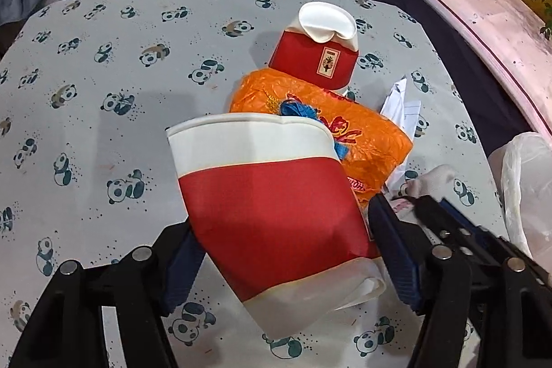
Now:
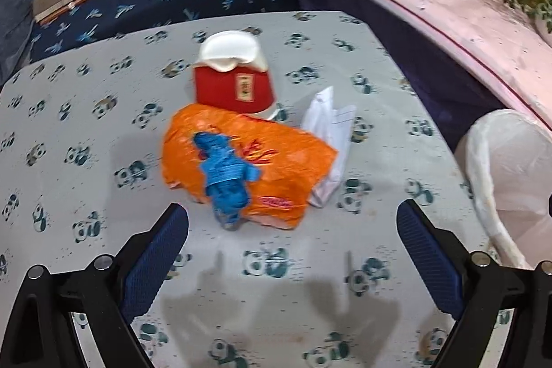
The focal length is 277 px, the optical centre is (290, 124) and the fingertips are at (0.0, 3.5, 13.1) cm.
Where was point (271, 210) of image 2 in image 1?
[346, 190]
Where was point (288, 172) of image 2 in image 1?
[370, 155]
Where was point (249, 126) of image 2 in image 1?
[332, 103]
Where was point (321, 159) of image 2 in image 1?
[400, 147]
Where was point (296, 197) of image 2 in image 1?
[371, 181]
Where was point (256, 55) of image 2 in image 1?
[352, 33]
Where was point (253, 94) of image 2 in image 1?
[334, 71]
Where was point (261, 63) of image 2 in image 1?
[355, 42]
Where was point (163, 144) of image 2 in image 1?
[230, 105]
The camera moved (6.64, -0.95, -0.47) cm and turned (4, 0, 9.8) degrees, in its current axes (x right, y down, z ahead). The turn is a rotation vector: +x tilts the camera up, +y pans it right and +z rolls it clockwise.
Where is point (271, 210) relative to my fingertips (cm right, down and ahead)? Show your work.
Same point in image 1: (346, 190)
Lens distortion: small
Corrected for the turn = (346, 190) rotated by (-4, 0, -9.8) degrees = (359, 200)
Disparity in x = 359 - 271 = 88 px
Pixels from centre = 359 - 290 = 69 px
Depth = (focal length × move right - pixels from centre × move ahead) / disparity = (277 × 6.64 - 69 × (-0.47)) / 88 = (1839.28 - (-32.43)) / 88 = 1871.71 / 88 = 21.3 cm
Right of the camera ≈ -1.5 cm
Down from the camera ≈ 6.8 cm
From the fingertips = (right, down, depth) - fingertips = (-1.5, 6.8, 21.3) - (0.0, 3.5, 13.1) = (-1.5, 3.3, 8.2) cm
If I closed now, would that point be between the fingertips? no
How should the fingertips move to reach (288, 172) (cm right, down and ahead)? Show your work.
Same point in image 1: (370, 155)
Lens distortion: small
Corrected for the turn = (370, 155) rotated by (-4, 0, -9.8) degrees = (376, 160)
Disparity in x = 376 - 288 = 88 px
Pixels from centre = 376 - 290 = 86 px
Depth = (focal length × move right - pixels from centre × move ahead) / disparity = (277 × 6.64 - 86 × (-0.47)) / 88 = (1839.28 - (-40.42)) / 88 = 1879.7 / 88 = 21.4 cm
Right of the camera = (x - centre x) × depth / focal length = (288 - 290) × 21.4 / 277 = -0.2 cm
Down from the camera = (y - centre y) × depth / focal length = (172 - 124) × 21.4 / 277 = 3.7 cm
From the fingertips = (right, down, depth) - fingertips = (-0.2, 3.7, 21.4) - (0.0, 3.5, 13.1) = (-0.2, 0.2, 8.3) cm
If I closed now, would that point be between the fingertips? no
